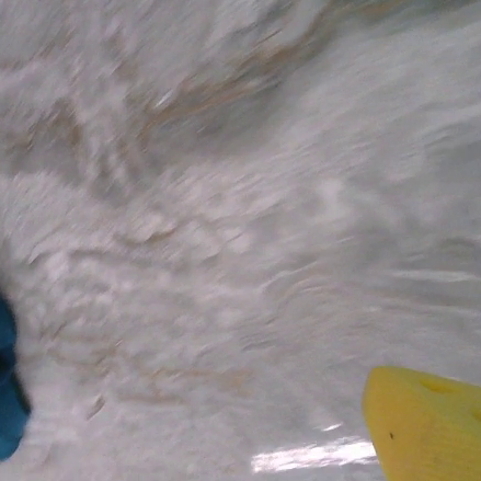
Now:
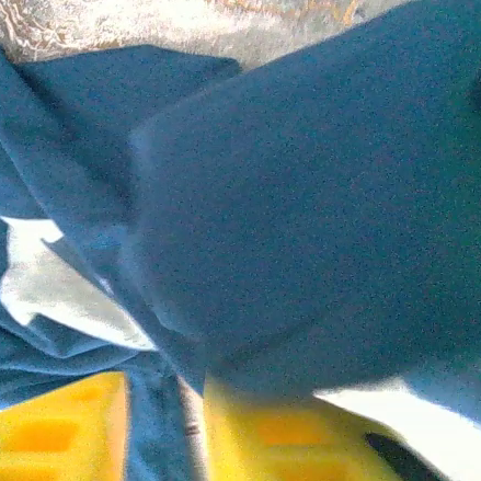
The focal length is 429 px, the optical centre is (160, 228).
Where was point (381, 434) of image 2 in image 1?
on the gripper
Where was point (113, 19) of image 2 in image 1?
out of view
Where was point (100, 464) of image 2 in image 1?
on the gripper
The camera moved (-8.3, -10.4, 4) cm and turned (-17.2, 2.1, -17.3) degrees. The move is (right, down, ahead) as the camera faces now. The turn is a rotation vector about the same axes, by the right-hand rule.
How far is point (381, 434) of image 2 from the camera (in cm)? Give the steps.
In image 1: it moves with the camera, so can't triangulate
Depth ≈ 6.3 cm
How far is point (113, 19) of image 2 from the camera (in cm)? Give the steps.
In image 1: out of view, so can't triangulate
Depth ≈ 21.3 cm
